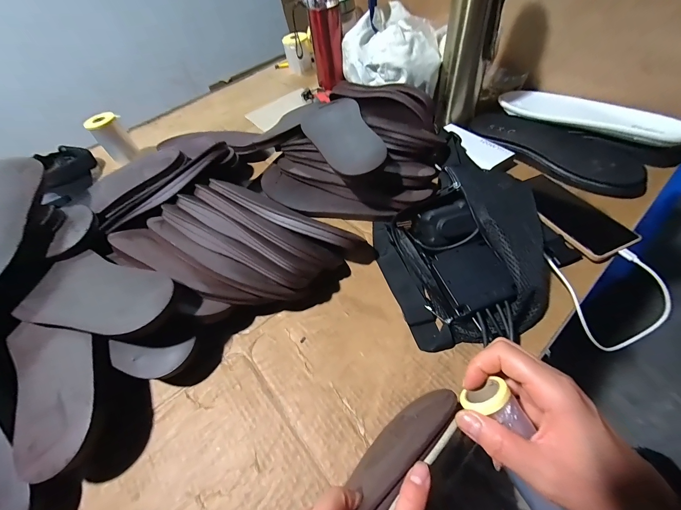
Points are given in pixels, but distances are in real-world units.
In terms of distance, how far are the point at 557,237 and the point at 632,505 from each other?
314mm

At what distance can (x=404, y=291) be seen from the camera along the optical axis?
37.6cm

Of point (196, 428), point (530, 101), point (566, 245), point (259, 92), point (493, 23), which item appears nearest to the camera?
point (196, 428)

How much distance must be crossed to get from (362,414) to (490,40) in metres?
0.60

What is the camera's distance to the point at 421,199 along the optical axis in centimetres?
42.7

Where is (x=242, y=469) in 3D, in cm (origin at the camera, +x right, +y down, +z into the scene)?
(-9.7, 21.2, 28.5)

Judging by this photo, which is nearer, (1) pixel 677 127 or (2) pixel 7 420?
(2) pixel 7 420

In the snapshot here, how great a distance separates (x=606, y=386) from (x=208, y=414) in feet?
3.98

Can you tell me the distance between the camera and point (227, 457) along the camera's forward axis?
293 millimetres

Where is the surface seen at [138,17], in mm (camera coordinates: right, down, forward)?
(-977, -1154, 1394)

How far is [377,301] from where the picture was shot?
382 millimetres

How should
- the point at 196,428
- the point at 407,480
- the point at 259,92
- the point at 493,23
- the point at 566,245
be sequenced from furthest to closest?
the point at 259,92
the point at 493,23
the point at 566,245
the point at 196,428
the point at 407,480

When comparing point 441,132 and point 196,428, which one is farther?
point 441,132

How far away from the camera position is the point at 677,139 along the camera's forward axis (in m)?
0.43

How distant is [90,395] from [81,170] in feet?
1.91

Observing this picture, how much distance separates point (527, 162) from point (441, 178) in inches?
6.98

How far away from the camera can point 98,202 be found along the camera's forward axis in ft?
1.55

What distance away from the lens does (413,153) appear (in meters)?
0.47

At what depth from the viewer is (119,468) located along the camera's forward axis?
11.78 inches

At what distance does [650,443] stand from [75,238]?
1469mm

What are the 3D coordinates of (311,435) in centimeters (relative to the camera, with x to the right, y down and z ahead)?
(-3.0, 18.7, 29.8)

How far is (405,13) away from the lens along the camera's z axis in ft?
2.24

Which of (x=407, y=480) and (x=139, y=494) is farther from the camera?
(x=139, y=494)
